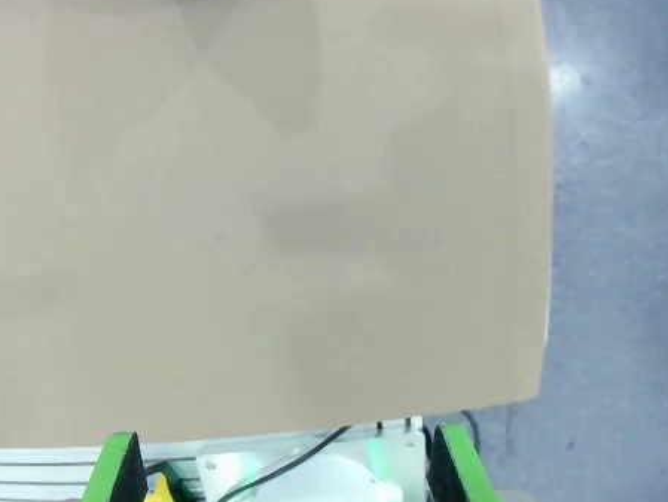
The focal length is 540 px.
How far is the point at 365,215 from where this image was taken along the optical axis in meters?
0.327

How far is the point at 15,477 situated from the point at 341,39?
1.969 ft

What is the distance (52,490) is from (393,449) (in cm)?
40.6

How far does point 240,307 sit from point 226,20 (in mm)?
176

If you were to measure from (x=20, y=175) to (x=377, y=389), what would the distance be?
27.8 centimetres

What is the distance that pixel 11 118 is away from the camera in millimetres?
287

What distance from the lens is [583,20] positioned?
3.718 ft

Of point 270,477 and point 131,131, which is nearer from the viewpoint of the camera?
point 131,131

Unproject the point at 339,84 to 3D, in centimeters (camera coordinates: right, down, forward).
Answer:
(0.5, -9.6, 30.1)

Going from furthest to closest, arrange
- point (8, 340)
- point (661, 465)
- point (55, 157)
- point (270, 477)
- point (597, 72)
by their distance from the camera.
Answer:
point (661, 465) → point (597, 72) → point (270, 477) → point (8, 340) → point (55, 157)

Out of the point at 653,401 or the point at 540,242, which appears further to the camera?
the point at 653,401

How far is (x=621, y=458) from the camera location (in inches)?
60.71

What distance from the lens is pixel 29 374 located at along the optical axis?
34.3 centimetres

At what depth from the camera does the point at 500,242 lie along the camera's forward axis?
33.9cm

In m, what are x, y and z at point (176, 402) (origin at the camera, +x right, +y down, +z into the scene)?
(-0.110, 0.106, 0.358)

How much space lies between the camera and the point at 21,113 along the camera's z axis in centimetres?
28.7

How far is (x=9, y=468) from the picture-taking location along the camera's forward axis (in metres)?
0.528

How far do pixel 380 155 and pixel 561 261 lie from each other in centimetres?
114.3

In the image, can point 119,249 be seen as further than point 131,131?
Yes

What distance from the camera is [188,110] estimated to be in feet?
0.979

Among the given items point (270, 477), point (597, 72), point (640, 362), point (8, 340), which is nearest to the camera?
point (8, 340)

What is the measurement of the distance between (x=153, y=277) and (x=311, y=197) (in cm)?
11.2

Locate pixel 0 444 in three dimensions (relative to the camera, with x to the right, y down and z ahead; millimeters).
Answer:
(-270, 156, 361)
